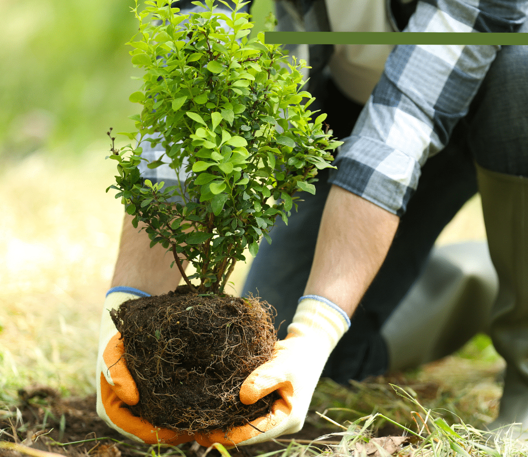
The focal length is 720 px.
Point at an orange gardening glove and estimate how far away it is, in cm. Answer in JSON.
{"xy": [123, 380], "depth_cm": 86.0}
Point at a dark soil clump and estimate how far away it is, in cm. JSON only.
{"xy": [195, 358], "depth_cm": 84.1}
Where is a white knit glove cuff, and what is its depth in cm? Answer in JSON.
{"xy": [320, 320], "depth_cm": 92.8}
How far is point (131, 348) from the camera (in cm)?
85.8
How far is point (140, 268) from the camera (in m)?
1.003
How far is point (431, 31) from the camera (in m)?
1.003
